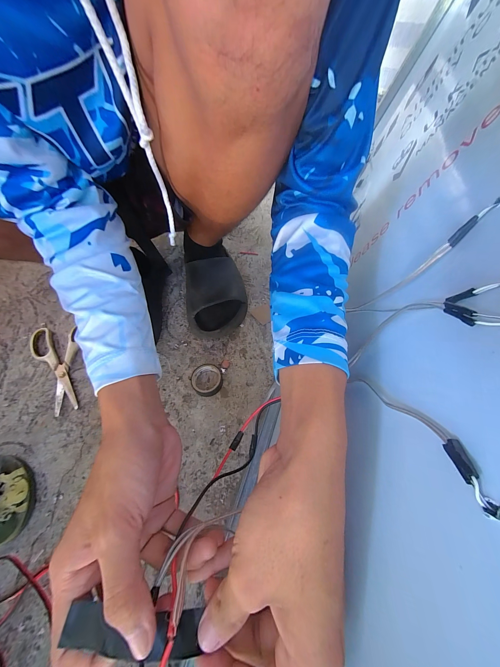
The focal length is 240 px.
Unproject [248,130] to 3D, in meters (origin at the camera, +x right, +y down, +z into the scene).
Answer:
(-0.001, -0.131, 0.155)

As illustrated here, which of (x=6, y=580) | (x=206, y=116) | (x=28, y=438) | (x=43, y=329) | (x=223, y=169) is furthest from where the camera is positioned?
(x=43, y=329)

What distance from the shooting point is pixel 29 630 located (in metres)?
0.270

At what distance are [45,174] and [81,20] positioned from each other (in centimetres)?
10.6

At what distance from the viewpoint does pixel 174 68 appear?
0.487ft

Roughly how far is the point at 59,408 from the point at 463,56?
0.753m

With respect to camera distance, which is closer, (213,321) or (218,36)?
(218,36)

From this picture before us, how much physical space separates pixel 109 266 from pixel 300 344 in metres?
0.198

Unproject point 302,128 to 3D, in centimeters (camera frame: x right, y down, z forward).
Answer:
(4.3, -16.8, 19.7)

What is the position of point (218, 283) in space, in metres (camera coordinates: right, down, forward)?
(-0.060, -0.096, 0.463)

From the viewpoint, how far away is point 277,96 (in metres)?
0.131

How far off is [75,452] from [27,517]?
0.083 meters

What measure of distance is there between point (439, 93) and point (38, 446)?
762 mm

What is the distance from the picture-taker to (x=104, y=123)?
0.665 feet

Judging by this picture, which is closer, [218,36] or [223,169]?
[218,36]

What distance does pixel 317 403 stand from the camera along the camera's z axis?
143mm

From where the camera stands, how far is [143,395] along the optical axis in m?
0.196

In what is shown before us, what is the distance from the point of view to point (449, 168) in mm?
219

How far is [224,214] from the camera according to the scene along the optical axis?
27.4 cm

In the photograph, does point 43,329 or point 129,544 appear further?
point 43,329

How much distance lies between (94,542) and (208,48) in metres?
0.262

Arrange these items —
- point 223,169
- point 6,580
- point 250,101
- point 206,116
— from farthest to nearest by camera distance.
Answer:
point 6,580, point 223,169, point 206,116, point 250,101

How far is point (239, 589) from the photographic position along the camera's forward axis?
11.1 centimetres
